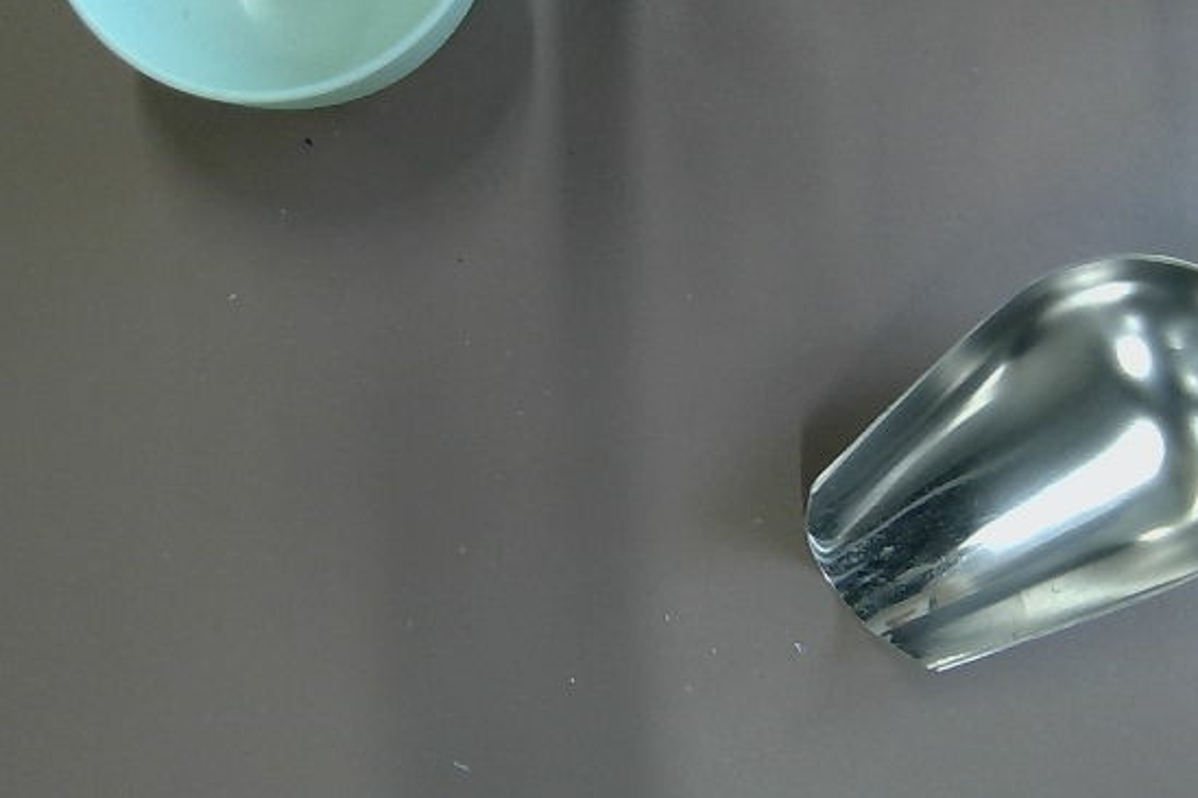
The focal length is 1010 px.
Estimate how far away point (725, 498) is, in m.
0.330
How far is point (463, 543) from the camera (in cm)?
33.3
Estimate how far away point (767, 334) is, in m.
0.329
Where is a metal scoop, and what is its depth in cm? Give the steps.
Position in the image: (1072, 458)
Edges: (1048, 274), (1178, 584)
Size in the image = √((1178 - 1048)² + (584 - 274)²) = 336 px
Physical size ≈ 9.9 cm
Distance = focal length · physical size / size in the image = 1010 · 9.9 / 336 = 29.8 cm
